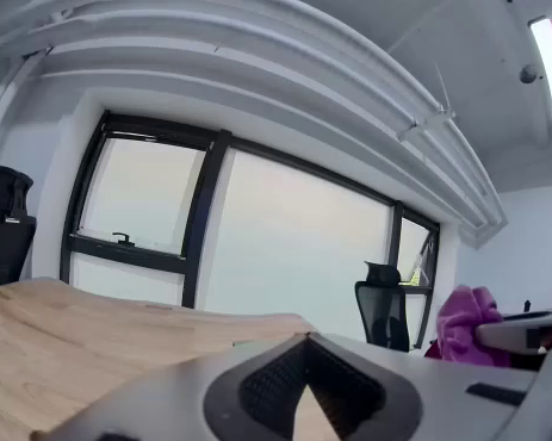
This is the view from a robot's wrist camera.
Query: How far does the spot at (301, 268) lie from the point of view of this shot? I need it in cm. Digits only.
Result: 120
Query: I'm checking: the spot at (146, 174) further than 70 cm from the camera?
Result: yes
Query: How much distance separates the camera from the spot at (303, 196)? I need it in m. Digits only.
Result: 1.28
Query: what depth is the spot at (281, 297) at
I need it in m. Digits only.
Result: 1.14
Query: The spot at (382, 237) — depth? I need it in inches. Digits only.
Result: 55
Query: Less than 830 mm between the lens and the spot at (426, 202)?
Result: no
